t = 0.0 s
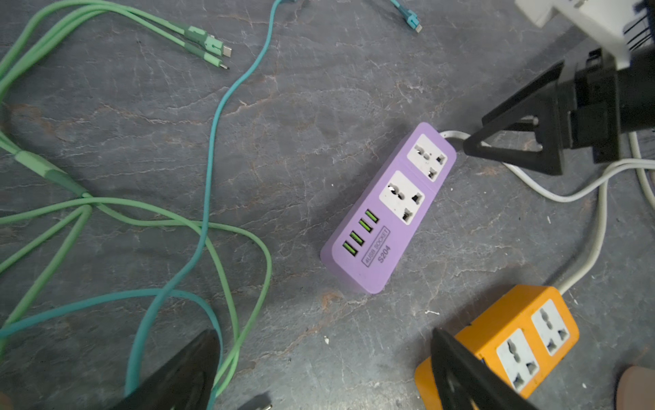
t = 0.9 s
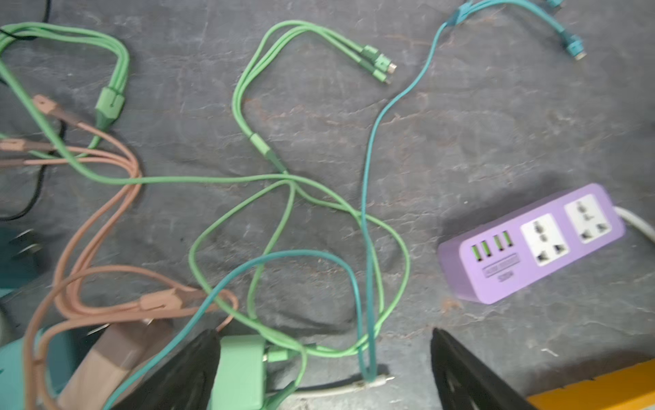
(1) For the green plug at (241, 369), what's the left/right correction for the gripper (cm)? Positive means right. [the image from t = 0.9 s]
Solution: -6
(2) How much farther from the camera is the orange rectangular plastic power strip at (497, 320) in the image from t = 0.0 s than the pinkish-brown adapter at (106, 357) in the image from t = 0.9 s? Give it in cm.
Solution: 7
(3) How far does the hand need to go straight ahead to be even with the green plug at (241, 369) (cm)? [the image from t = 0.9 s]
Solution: 3
